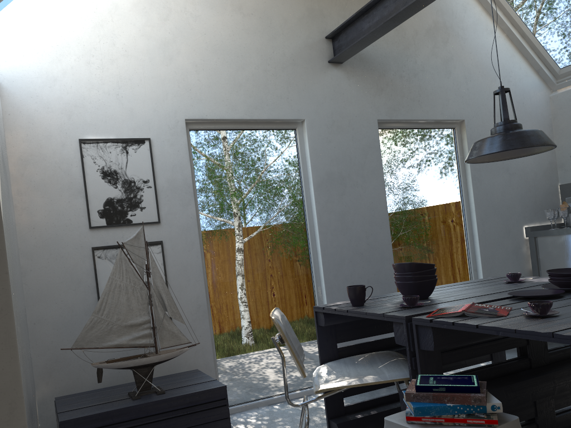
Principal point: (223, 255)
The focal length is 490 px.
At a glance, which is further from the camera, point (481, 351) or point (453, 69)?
point (453, 69)

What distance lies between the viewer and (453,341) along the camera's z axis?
209 centimetres

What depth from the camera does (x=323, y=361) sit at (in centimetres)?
289

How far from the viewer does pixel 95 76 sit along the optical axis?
3206 millimetres

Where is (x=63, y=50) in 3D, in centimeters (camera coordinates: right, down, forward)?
(-102, -132, 314)

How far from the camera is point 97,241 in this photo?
3172mm

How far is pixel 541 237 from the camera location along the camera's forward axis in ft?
14.8

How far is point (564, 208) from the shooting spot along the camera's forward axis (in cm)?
439

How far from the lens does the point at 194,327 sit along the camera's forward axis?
3.39m

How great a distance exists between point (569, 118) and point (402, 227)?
7.06 ft

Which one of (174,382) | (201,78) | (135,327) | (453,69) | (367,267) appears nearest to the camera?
(135,327)

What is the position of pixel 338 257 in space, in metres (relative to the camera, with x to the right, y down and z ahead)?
(0.89, 0.02, 3.85)

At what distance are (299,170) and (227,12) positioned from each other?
128 centimetres

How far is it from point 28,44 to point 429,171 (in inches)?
132

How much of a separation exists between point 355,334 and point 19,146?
2.36 meters

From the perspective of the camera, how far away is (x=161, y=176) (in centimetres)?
335

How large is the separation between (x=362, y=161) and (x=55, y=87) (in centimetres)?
238

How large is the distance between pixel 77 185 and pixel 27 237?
45 centimetres

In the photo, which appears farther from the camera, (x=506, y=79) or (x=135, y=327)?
(x=506, y=79)

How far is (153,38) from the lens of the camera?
3.36 m

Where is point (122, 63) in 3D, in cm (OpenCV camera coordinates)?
(-68, -129, 328)

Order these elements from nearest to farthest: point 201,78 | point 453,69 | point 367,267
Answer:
1. point 201,78
2. point 367,267
3. point 453,69

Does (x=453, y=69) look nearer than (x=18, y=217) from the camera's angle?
No
